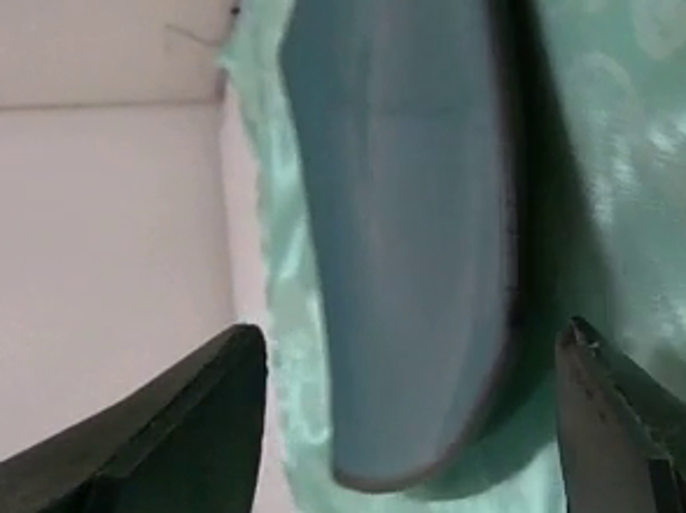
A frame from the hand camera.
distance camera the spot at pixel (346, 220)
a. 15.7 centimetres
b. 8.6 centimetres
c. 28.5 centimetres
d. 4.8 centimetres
c. 28.5 centimetres
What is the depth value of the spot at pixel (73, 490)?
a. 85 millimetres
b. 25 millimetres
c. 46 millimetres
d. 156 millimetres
a. 85 millimetres
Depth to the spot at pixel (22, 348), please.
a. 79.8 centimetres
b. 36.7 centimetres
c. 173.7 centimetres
a. 79.8 centimetres
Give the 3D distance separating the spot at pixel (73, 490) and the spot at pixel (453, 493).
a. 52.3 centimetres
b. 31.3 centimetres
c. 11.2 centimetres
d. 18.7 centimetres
d. 18.7 centimetres
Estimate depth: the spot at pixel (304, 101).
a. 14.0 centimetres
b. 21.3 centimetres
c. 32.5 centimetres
c. 32.5 centimetres
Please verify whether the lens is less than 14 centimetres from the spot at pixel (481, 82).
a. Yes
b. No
b. No
